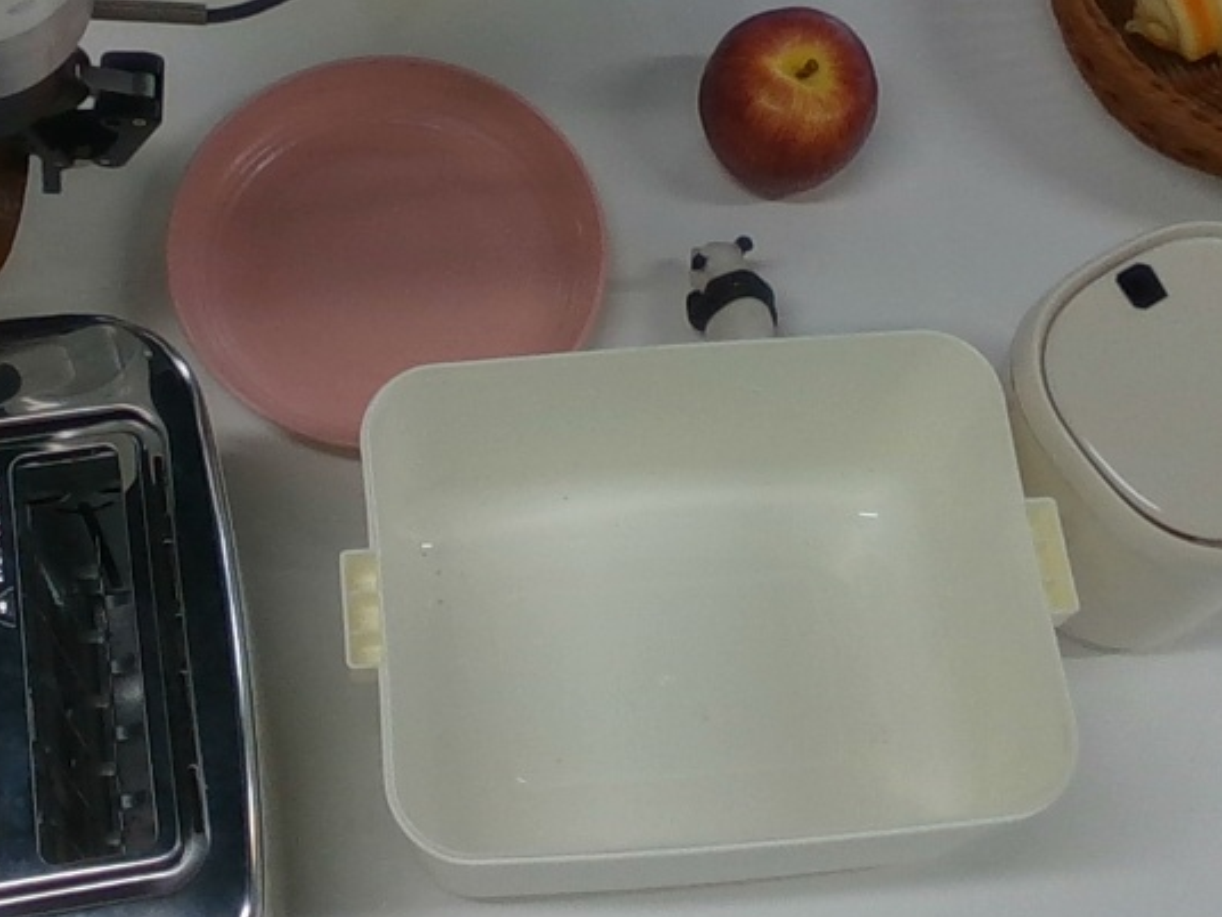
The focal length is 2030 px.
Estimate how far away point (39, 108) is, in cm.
71.8
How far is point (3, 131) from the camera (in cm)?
71.7
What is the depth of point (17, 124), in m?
0.716
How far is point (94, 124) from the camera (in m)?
0.808
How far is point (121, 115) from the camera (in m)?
0.772
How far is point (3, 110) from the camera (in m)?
0.700
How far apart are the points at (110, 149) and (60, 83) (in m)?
0.088
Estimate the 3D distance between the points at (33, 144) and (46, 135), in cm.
0.8
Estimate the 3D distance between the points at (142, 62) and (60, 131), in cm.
4.9
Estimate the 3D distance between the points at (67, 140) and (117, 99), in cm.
4.0
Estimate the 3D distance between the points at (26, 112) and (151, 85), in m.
0.068
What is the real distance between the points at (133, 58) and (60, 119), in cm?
4.5
